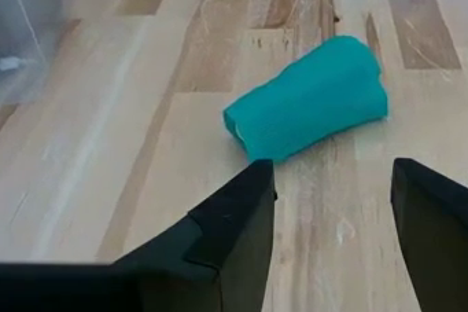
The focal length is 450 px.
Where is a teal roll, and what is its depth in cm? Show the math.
Location: (324, 96)
Endpoints: (231, 131), (379, 68)
Span in pixels = √((379 − 231)² + (131 − 68)²) = 161 px
Actual span ≈ 11.0 cm
Distance from the camera = focal length × actual span ÷ span in pixels = 450 × 11.0 ÷ 161 = 30.7 cm
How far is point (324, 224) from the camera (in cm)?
26.4
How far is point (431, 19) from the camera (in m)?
0.419
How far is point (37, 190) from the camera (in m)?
0.293
